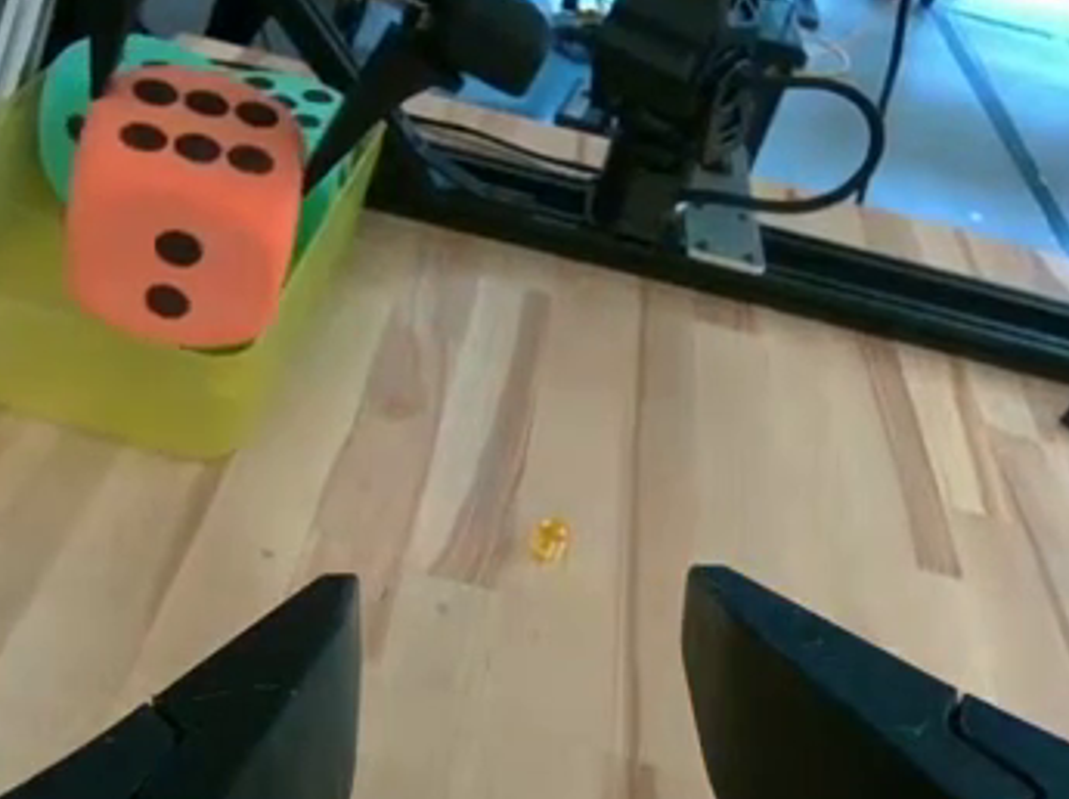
If the robot turns its camera a little to the right, does the orange-red die near x=187, y=165 move toward the middle of the view? No
Would tapping the orange-red die near x=187, y=165 from the left move it closer to the middle of the image? Yes
